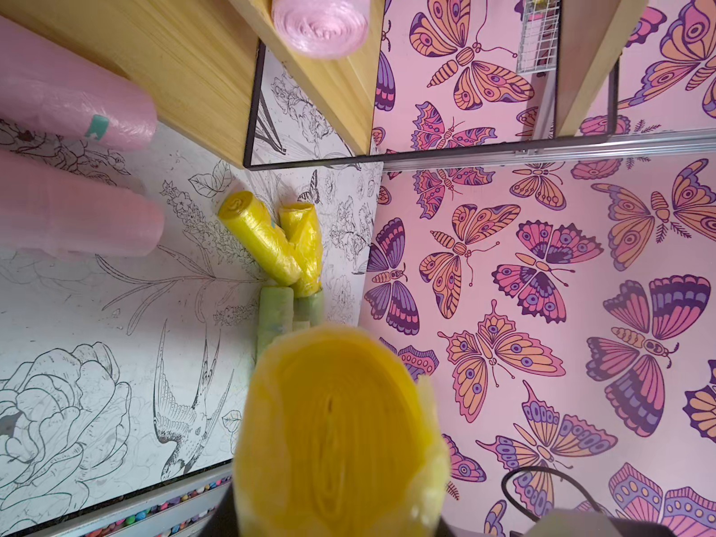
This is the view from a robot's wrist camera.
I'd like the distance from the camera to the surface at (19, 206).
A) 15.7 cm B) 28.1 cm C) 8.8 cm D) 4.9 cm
A) 15.7 cm
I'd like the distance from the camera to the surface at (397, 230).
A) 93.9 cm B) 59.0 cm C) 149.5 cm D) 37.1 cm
A) 93.9 cm
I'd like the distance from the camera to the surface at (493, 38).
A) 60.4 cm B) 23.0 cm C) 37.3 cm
A) 60.4 cm
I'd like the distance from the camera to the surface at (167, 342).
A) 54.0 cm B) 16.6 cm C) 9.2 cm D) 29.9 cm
D) 29.9 cm
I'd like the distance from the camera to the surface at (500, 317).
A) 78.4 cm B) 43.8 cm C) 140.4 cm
A) 78.4 cm
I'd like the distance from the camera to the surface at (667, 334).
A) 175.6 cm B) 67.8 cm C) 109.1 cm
B) 67.8 cm
